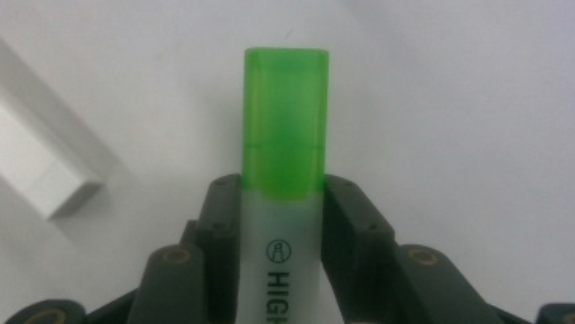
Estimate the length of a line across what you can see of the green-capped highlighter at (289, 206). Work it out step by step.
Actual size ≈ 1.9 cm
Opposite edges: (242, 205), (321, 207)
Apparent size = sqrt((321 - 242)^2 + (207 - 205)^2) = 79 px
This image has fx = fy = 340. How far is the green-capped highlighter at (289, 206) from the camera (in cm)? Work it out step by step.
Depth = focal length * actual size / apparent size = 340 * 1.9 / 79 = 8.2 cm
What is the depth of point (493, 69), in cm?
14.1
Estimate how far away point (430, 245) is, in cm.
13.7
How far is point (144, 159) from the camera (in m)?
0.133
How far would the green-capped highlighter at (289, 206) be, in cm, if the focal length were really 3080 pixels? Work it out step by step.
Depth = focal length * actual size / apparent size = 3080 * 1.9 / 79 = 74.1 cm
